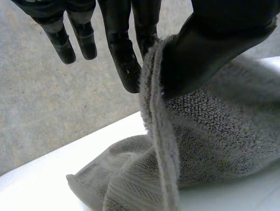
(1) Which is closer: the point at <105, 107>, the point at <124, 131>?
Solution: The closer one is the point at <124, 131>.
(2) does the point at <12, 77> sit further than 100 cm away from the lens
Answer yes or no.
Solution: no
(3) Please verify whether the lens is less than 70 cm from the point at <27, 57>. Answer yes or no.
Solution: yes
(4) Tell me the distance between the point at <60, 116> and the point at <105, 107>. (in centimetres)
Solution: Around 16.1 cm, point to point.
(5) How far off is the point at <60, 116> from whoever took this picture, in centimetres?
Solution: Looks like 59.9 cm.
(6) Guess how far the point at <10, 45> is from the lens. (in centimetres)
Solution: Depth: 52.3 cm.
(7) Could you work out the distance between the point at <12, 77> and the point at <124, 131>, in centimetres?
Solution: The distance is about 38.9 cm.
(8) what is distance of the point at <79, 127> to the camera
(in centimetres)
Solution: It's about 62.6 cm away.
